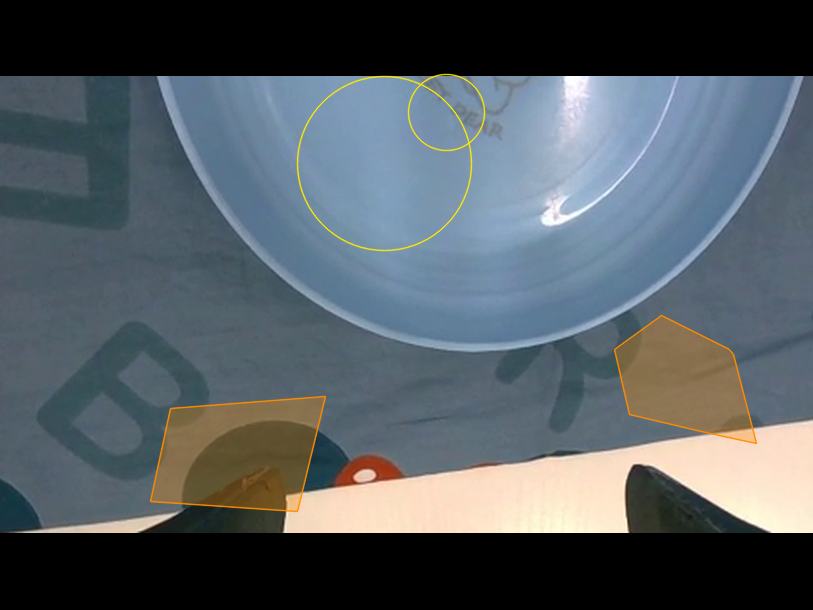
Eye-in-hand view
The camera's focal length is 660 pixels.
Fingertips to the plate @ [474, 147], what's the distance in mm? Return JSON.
{"value_mm": 129}
